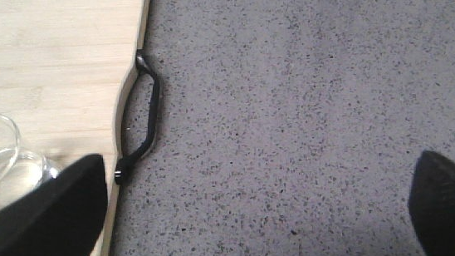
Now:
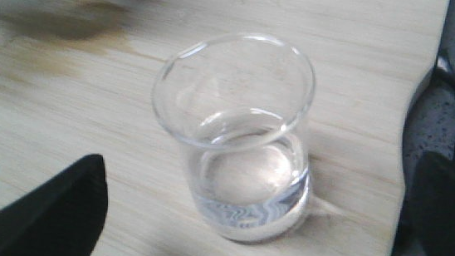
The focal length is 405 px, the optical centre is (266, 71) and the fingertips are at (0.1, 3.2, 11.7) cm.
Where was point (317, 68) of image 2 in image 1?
[56, 92]
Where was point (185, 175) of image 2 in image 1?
out of view
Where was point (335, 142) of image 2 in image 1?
[74, 142]
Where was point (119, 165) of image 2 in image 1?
out of view
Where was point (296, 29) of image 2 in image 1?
[36, 65]
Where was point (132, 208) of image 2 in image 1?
out of view
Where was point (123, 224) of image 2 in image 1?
out of view
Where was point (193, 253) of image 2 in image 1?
out of view
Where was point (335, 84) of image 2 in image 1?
[70, 100]
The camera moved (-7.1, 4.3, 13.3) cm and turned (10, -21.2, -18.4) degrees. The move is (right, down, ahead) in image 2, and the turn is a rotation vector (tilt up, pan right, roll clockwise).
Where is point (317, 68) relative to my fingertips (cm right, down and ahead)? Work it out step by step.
Same point in image 1: (56, 92)
Lens distortion: small
Corrected for the turn = (56, 92) rotated by (-10, 21.2, 18.4) degrees = (212, 119)
Disparity in x = 212 - 317 = -105 px
Pixels from centre = 212 - 266 = -54 px
Depth = (focal length * move right - pixels from centre * move ahead) / disparity = (405 * (-7.1) - (-54) * 13.3) / (-105) = (-2875.5 - (-718.2)) / (-105) = -2157.3 / (-105) = 20.5 cm
Right of the camera = (x - centre x) * depth / focal length = (317 - 266) * 20.5 / 405 = 2.6 cm
Down from the camera = (y - centre y) * depth / focal length = (68 - 71) * 20.5 / 405 = -0.2 cm
From the fingertips = (right, down, depth) - fingertips = (2.6, -0.2, 20.5) - (0.1, 3.2, 11.7) = (2.5, -3.4, 8.8) cm
Between the fingers? no
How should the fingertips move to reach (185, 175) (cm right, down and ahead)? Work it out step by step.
Same point in image 1: out of view, so can't triangulate
Estimated depth: about 16.3 cm
Right of the camera = (x - centre x) * depth / focal length = (185 - 266) * 16.3 / 405 = -3.3 cm
Down from the camera = (y - centre y) * depth / focal length = (175 - 71) * 16.3 / 405 = 4.2 cm
From the fingertips = (right, down, depth) - fingertips = (-3.3, 4.2, 16.3) - (0.1, 3.2, 11.7) = (-3.4, 1.0, 4.6) cm
Between the fingers? no
